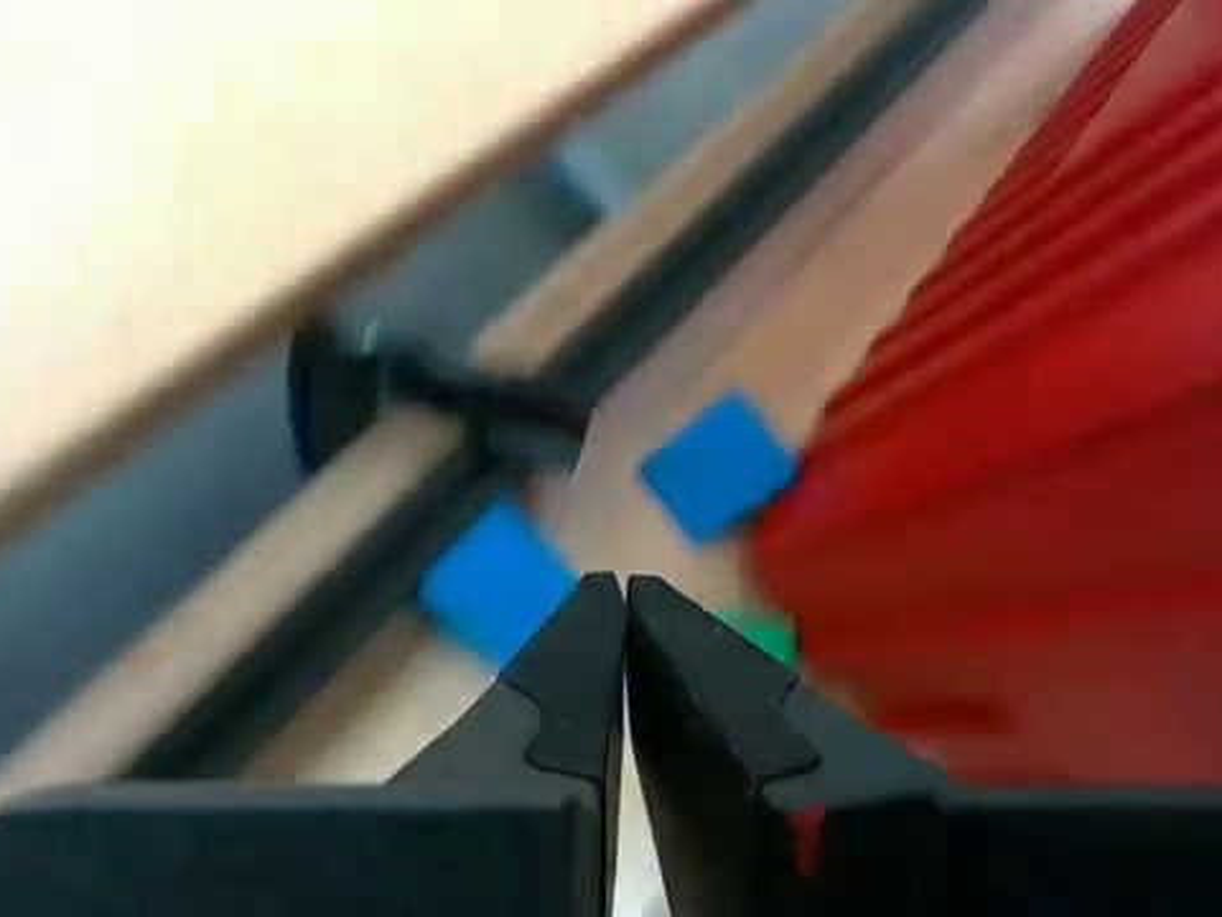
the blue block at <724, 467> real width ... 1.5 inches.
